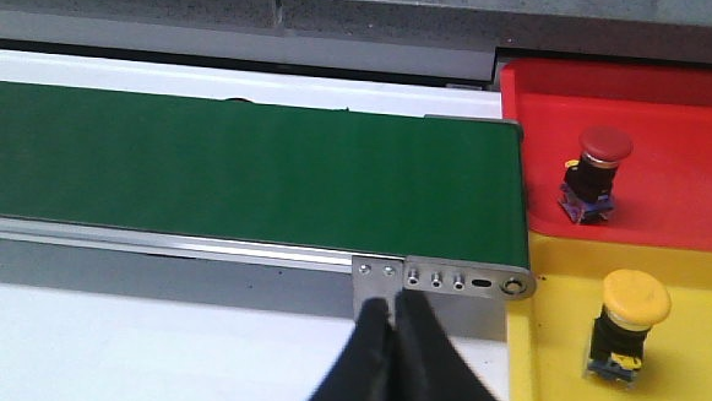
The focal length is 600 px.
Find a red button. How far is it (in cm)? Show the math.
Position in the image: (605, 142)
Edges: (580, 137), (631, 149)
Apparent size = sqrt((631 - 580)^2 + (149 - 137)^2) = 52 px
Actual size: about 3.6 cm
Depth = focal length * actual size / apparent size = 600 * 3.6 / 52 = 41.5 cm
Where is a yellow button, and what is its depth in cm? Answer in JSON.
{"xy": [635, 297], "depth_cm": 34.2}
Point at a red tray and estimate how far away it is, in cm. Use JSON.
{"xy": [699, 185], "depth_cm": 52.4}
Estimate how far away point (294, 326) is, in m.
0.417
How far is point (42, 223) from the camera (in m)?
0.392
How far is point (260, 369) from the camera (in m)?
0.392
